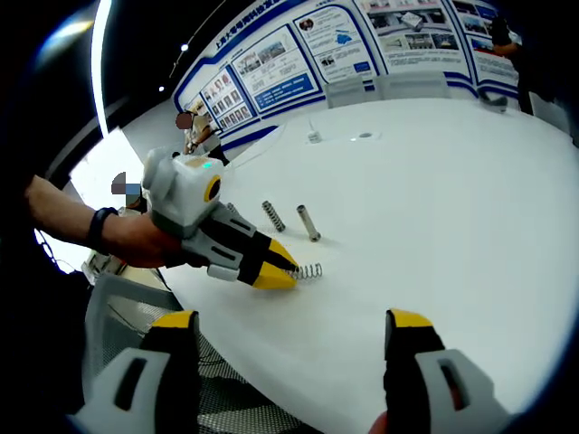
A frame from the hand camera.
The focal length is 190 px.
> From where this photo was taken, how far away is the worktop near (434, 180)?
I'd say 9.9 in.
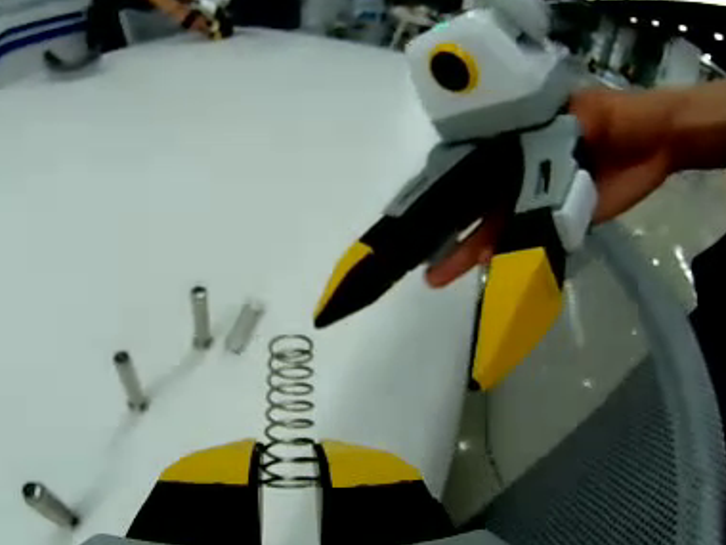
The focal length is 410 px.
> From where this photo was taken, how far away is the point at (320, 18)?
I'd say 82.8 in.
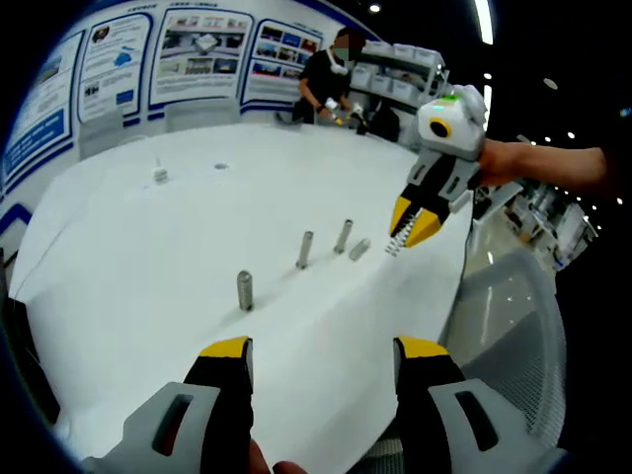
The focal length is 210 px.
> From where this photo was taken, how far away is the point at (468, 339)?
I'd say 9.6 in.
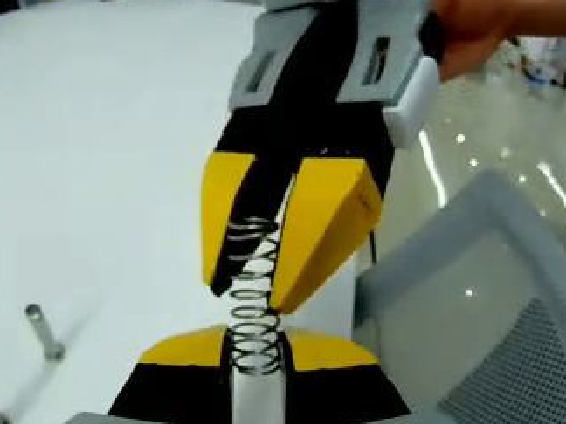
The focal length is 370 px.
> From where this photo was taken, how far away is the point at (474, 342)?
I'd say 9.2 in.
